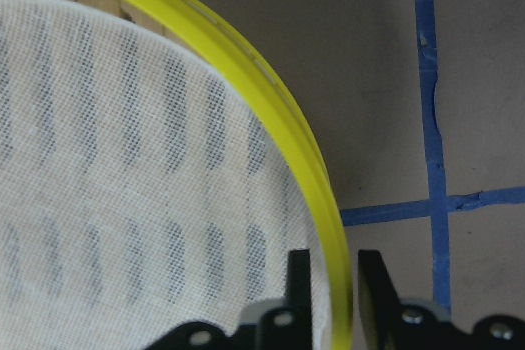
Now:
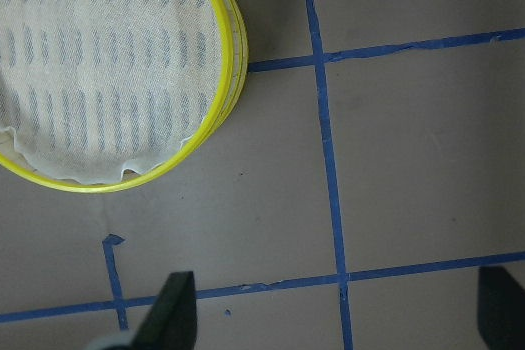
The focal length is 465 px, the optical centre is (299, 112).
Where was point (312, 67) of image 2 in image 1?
[426, 220]
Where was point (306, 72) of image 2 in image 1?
[415, 229]
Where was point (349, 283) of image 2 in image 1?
out of view
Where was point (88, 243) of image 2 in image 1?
out of view
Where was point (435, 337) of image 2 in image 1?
out of view
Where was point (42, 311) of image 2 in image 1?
out of view
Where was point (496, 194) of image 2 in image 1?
out of view
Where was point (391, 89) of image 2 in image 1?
out of view
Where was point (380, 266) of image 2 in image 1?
out of view
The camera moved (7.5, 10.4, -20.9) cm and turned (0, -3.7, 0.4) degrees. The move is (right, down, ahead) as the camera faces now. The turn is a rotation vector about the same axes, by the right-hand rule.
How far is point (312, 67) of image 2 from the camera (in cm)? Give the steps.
Same point in image 1: (426, 220)
Lens distortion: small
Without the rotation = (426, 220) rotated by (0, 3.7, -0.4) degrees = (460, 221)
Disparity in y = 221 − 67 = 154 px
Pixels from centre = 221 − 112 = 109 px
Depth = (focal length × move down − pixels from centre × move ahead) ÷ disparity = (465 × 10.4 − 109 × (-20.9)) ÷ 154 = (4836 − (-2278.1)) ÷ 154 = 7114.1 ÷ 154 = 46.2 cm
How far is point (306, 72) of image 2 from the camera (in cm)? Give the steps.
Same point in image 1: (415, 229)
Lens distortion: small
Without the rotation = (415, 229) rotated by (0, 3.7, -0.4) degrees = (448, 230)
Disparity in y = 230 − 72 = 158 px
Pixels from centre = 230 − 112 = 118 px
Depth = (focal length × move down − pixels from centre × move ahead) ÷ disparity = (465 × 10.4 − 118 × (-20.9)) ÷ 158 = (4836 − (-2466.2)) ÷ 158 = 7302.2 ÷ 158 = 46.2 cm
